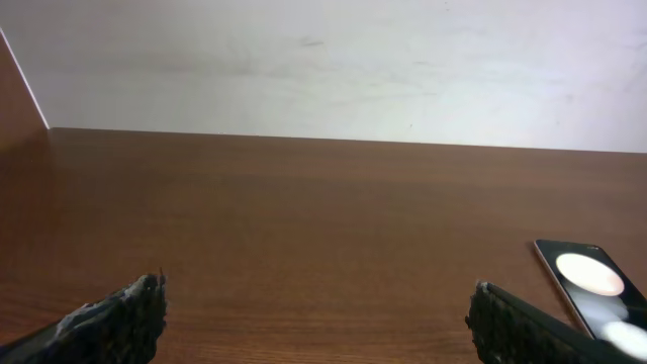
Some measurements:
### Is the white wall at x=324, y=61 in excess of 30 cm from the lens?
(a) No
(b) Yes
(b)

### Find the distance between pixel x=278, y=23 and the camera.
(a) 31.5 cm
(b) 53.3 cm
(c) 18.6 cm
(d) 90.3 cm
(b)

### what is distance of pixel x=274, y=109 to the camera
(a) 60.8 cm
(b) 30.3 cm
(a)

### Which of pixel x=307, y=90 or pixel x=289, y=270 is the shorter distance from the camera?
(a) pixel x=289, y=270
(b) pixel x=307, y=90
(a)

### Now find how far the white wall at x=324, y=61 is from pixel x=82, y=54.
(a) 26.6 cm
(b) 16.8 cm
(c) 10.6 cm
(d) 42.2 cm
(d)

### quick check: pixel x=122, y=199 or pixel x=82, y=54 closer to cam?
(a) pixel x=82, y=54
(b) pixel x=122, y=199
(b)

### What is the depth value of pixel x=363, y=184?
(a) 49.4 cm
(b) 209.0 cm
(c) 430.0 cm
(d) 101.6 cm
(a)

